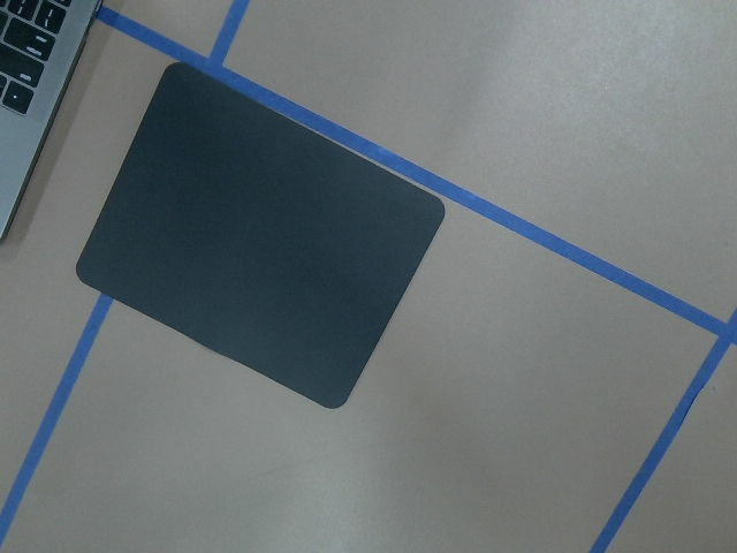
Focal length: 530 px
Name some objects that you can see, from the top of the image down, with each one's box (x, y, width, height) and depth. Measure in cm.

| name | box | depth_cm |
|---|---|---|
| silver laptop | [0, 0, 100, 240] | 34.4 |
| black mouse pad | [77, 63, 368, 345] | 36.3 |

